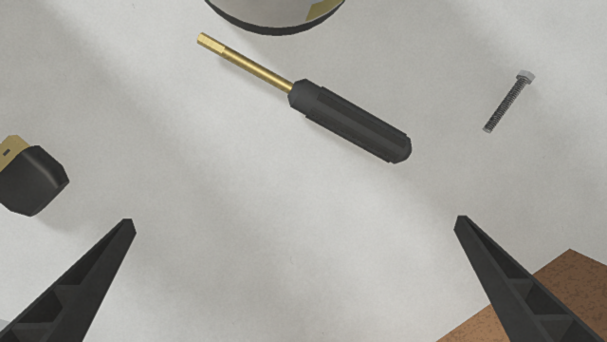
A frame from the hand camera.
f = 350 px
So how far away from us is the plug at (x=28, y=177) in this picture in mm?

The plug at (x=28, y=177) sits about 127 mm away.

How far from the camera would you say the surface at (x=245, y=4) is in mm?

Approximately 99 mm.

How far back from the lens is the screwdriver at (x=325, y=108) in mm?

Depth: 130 mm.

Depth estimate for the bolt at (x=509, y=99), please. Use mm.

The bolt at (x=509, y=99) sits about 145 mm away.

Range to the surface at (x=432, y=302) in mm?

163 mm or so.

